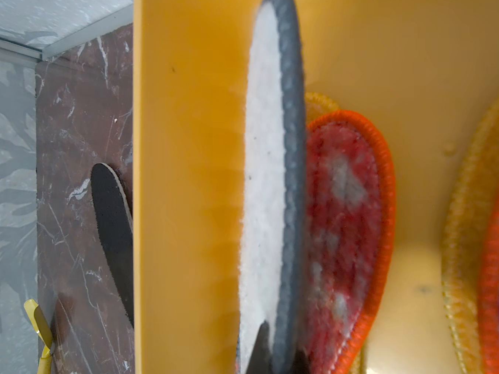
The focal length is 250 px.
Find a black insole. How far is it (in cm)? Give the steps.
Pixel: (114, 225)
Opposite edges: (104, 164), (131, 324)
Apparent size = √((131 − 104)² + (324 − 164)²) = 162 px
Actual size ≈ 17.0 cm
Depth = focal length × actual size / apparent size = 250 × 17.0 / 162 = 26.2 cm
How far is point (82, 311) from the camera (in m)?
0.37
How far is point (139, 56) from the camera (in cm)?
11.4
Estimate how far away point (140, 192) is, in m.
0.12
